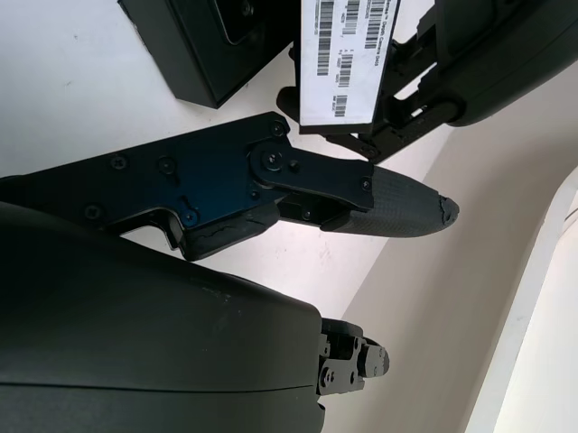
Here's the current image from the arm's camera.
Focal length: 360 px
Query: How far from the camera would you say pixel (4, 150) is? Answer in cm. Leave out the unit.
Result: 16.0
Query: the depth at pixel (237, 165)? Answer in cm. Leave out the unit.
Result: 8.6
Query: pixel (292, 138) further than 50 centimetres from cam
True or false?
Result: false
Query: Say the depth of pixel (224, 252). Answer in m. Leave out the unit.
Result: 0.316
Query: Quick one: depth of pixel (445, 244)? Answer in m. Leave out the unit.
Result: 0.738
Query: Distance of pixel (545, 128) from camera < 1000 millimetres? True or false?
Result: true
